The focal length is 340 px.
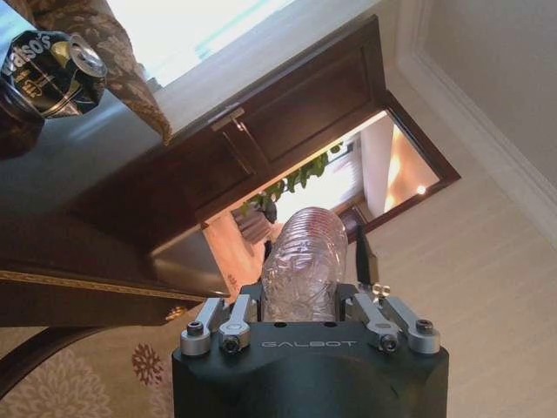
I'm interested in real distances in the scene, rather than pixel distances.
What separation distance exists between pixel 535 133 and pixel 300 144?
4.822ft

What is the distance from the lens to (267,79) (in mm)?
2141

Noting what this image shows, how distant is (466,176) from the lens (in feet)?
7.598

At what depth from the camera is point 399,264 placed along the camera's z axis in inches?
88.18

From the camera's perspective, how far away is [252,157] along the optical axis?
95.77 inches

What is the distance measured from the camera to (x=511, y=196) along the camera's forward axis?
2.200 m

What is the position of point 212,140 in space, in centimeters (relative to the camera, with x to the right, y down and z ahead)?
(-43.5, -47.4, 223.1)

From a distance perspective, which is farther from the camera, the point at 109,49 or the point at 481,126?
the point at 481,126

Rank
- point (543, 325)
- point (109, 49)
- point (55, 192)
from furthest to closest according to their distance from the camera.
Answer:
point (543, 325)
point (109, 49)
point (55, 192)

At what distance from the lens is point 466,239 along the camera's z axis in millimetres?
2192

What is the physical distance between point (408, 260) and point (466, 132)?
3.270ft

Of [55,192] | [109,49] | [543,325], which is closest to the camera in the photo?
[55,192]

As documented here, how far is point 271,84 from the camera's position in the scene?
212.7 cm

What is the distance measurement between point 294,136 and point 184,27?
1030mm

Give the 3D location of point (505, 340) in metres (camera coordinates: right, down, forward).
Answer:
(1.314, 0.743, 1.974)

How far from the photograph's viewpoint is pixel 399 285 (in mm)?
2221

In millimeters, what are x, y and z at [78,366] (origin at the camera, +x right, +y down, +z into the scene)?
(-689, 525, 1165)

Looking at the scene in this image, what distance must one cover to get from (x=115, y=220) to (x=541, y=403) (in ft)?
7.826

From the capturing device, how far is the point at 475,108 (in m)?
2.364

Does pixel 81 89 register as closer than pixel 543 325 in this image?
Yes

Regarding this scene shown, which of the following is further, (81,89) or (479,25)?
(479,25)

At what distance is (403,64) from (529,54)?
39.34 inches

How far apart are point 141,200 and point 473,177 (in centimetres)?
233.3
